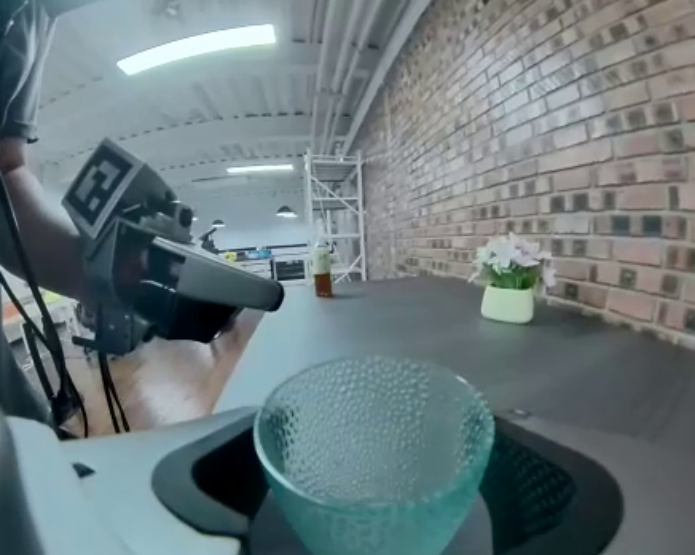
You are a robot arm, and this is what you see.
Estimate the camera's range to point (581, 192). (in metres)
0.42
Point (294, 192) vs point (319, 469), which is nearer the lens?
point (319, 469)
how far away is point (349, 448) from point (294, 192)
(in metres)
5.04
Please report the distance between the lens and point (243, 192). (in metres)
4.42
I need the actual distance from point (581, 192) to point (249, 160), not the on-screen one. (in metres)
5.23
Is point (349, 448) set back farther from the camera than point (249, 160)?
Nope.
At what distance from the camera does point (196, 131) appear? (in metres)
3.04
